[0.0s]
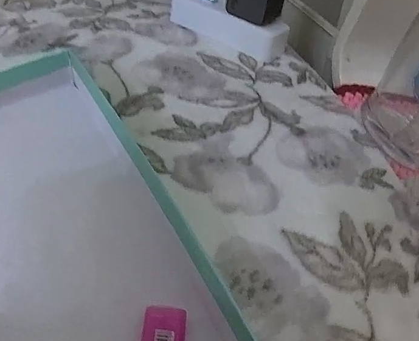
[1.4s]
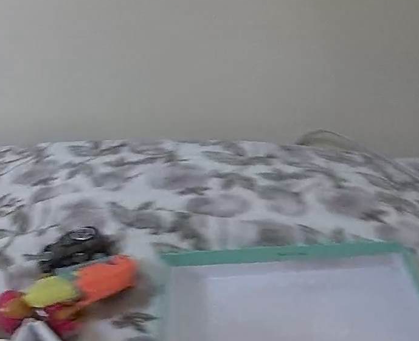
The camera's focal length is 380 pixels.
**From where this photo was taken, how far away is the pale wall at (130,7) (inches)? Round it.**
19 inches

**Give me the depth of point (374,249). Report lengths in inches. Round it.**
13 inches

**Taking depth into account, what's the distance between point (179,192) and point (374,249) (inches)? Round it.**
9 inches

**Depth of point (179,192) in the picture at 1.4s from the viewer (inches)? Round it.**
17 inches

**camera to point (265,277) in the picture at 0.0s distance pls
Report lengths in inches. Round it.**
7 inches

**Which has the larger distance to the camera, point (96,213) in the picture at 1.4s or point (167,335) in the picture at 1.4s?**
point (96,213) in the picture at 1.4s

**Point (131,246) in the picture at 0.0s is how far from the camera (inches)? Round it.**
7 inches

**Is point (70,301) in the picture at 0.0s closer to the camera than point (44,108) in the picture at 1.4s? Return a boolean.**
true

